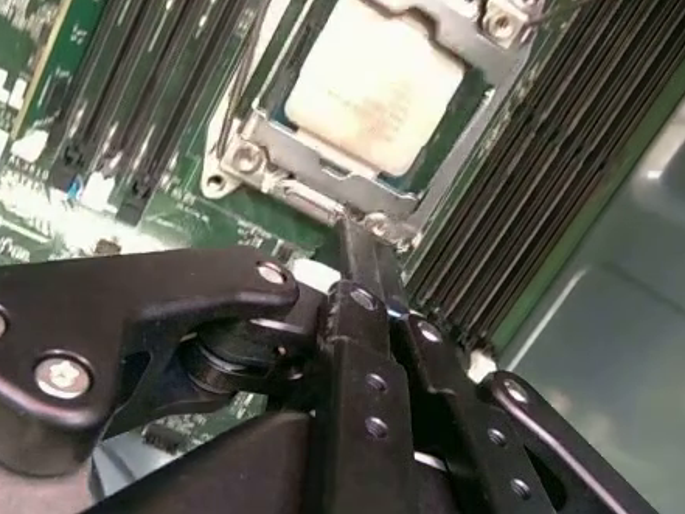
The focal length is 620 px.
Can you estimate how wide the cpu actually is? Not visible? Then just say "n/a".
about 4.3cm
